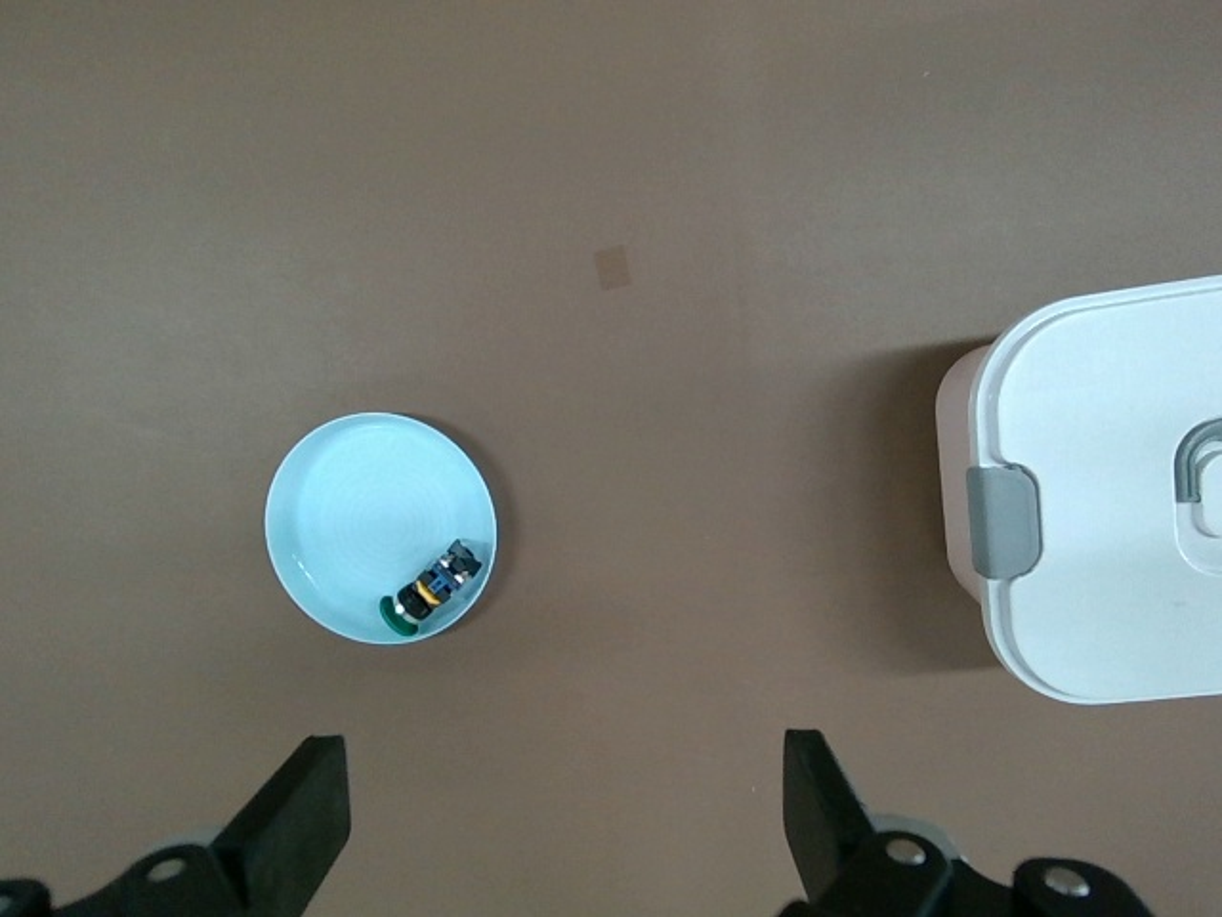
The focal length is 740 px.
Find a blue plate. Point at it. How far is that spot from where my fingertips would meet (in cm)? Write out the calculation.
Where the fingertips would meet: at (570, 746), depth ≈ 16.4 cm
Blue plate: at (371, 497), depth ≈ 59.3 cm
Forward = object depth − fingertip depth = 59.3 − 16.4 = 42.9 cm
Right of the fingertips ≈ -18.7 cm
Down from the fingertips ≈ -3.7 cm
Straight-line distance = √(forward² + right² + down²) = √(42.9² + (-18.7)² + (-3.7)²) = 46.9 cm
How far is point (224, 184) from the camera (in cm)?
57.1
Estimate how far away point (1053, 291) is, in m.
0.544
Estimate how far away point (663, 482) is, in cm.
57.8
